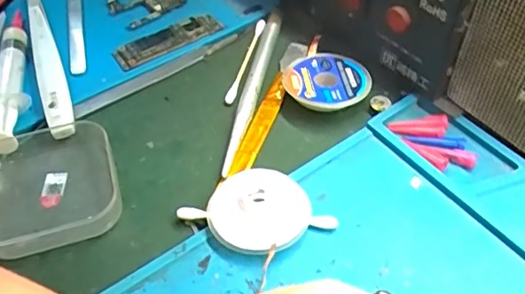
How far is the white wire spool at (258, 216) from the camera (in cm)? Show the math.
Edges: (205, 211), (312, 211)
True size ≈ 4.7 cm
Size in the image = 312 − 205 = 107 px
Focal length ≈ 550 px
Distance = focal length × true size ÷ size in the image = 550 × 4.7 ÷ 107 = 24.2 cm
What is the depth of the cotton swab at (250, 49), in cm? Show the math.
Edges: (264, 19), (227, 104)
True size ≈ 5.2 cm
Size in the image = √((264 − 227)² + (104 − 19)²) = 93 px
Distance = focal length × true size ÷ size in the image = 550 × 5.2 ÷ 93 = 30.8 cm
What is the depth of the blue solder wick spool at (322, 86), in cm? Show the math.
Edges: (282, 82), (372, 82)
True size ≈ 4.8 cm
Size in the image = 372 − 282 = 90 px
Distance = focal length × true size ÷ size in the image = 550 × 4.8 ÷ 90 = 29.3 cm
